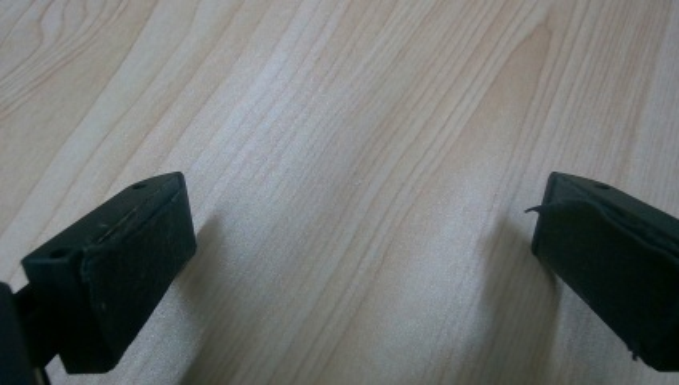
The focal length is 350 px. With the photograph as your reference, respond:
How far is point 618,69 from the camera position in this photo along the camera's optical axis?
4.61 inches

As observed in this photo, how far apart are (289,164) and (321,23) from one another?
0.192 feet

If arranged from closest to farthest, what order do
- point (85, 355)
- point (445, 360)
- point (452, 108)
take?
1. point (85, 355)
2. point (445, 360)
3. point (452, 108)

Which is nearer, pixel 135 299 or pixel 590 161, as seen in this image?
pixel 135 299

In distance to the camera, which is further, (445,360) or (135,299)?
(445,360)

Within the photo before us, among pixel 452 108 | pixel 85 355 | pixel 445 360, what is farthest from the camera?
pixel 452 108

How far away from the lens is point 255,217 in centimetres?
9.8

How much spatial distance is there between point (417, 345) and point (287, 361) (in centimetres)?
3.2

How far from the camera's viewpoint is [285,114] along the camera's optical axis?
0.363 feet

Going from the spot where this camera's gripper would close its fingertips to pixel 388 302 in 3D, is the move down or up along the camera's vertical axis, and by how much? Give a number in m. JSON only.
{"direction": "down", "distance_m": 0.022}

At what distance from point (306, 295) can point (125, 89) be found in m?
0.091

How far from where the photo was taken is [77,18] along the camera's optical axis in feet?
0.416

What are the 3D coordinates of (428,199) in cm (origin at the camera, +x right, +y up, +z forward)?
(2.6, -0.2, 10.0)

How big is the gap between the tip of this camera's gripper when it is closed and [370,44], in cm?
6.0

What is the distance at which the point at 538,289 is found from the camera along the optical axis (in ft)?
0.299

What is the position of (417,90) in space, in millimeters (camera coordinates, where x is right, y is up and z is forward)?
(26, 33, 115)

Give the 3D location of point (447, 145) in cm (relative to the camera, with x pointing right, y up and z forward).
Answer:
(3.4, 1.4, 10.7)

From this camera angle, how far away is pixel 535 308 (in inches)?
3.52

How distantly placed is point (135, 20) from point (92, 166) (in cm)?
6.0

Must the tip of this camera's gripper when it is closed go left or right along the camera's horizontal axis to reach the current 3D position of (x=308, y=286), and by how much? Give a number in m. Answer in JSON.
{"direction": "left", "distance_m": 0.018}

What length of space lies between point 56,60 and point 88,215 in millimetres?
90

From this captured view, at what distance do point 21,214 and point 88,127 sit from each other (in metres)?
0.031

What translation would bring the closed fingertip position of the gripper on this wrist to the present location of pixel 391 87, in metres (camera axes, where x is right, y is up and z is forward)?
(0.007, 0.041, 0.003)

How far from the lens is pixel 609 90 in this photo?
11.4 cm

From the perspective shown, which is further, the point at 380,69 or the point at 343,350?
the point at 380,69

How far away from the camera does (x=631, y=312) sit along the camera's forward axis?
0.062m

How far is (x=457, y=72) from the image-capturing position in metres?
0.118
